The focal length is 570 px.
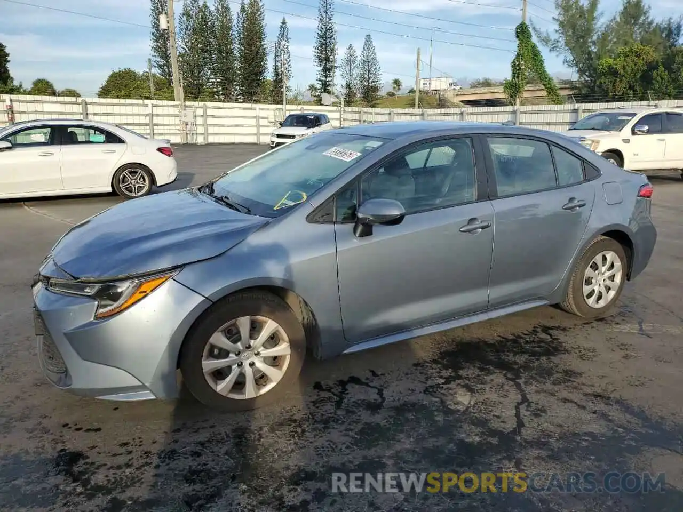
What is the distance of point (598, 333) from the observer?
179 inches

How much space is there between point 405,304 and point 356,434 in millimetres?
945

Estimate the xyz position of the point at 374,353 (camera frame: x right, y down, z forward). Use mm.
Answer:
(238, 697, 4070)

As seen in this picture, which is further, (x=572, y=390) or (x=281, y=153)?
(x=281, y=153)

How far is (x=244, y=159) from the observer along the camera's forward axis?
2042 cm

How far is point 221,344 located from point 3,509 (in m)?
1.20

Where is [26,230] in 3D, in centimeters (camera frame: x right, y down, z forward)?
(-443, -36, 805)

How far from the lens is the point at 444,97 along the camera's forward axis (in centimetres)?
7256

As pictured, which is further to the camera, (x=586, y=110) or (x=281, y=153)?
(x=586, y=110)

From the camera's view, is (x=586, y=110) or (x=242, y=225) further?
(x=586, y=110)

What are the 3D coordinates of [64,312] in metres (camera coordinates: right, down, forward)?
(-1.42, 0.29, 2.93)

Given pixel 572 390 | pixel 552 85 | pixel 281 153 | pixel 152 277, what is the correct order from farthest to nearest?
pixel 552 85 → pixel 281 153 → pixel 572 390 → pixel 152 277

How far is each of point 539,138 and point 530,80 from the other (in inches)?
1777

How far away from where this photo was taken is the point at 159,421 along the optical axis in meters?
3.19

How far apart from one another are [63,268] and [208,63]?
45.7 meters

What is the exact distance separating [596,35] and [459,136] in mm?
60871

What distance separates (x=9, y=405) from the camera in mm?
3316

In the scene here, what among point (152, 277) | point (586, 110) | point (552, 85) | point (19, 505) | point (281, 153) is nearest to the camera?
point (19, 505)

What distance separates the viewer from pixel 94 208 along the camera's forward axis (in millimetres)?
9812

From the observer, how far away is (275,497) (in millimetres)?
2572

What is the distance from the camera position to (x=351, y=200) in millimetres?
3506

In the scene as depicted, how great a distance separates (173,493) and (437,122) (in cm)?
311

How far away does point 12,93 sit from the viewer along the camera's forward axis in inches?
1379
